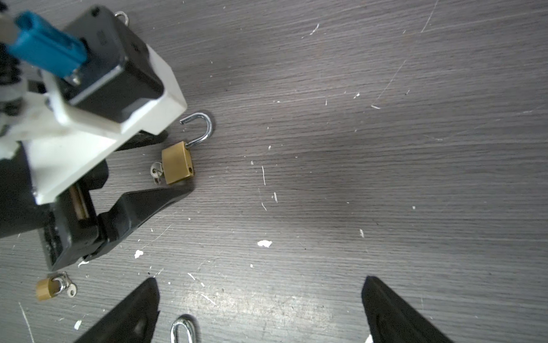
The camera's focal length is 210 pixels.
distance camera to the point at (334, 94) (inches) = 7.4
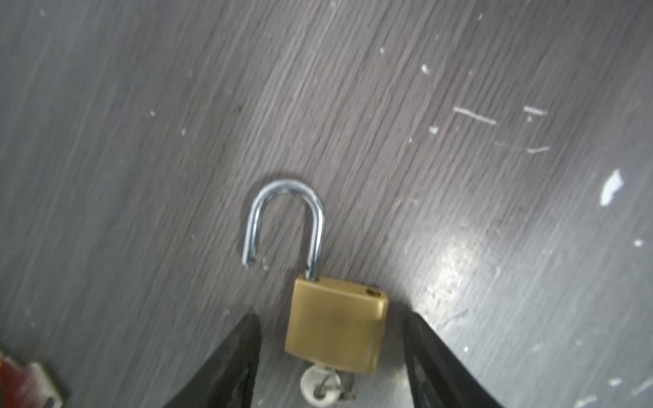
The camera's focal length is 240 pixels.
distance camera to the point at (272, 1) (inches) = 3.5
